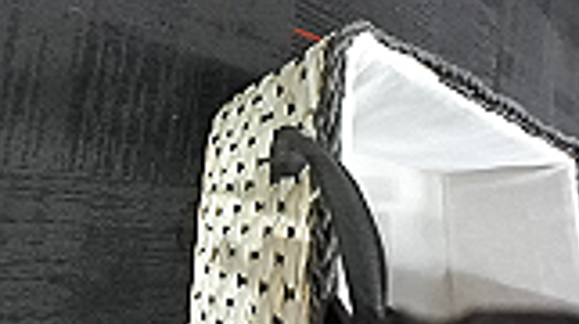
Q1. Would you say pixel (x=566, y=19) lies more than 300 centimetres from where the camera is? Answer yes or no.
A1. no

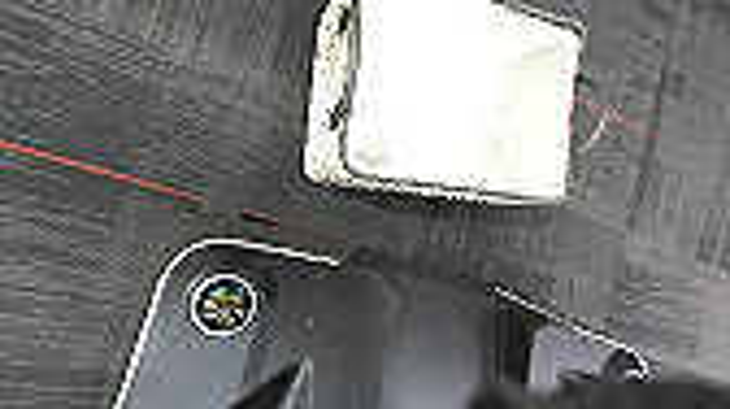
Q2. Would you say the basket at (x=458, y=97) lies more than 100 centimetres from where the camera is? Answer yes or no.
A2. no

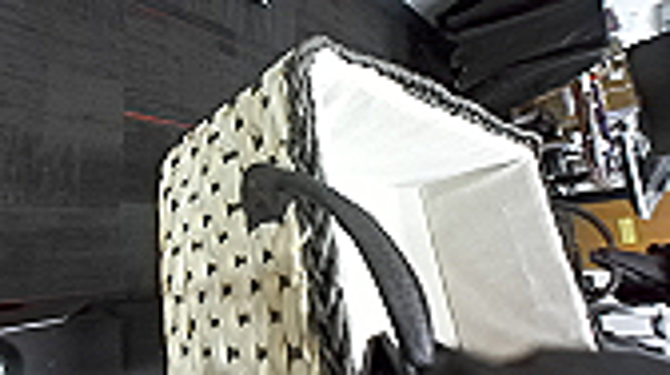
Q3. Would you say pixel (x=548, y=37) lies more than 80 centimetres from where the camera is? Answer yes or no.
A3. yes

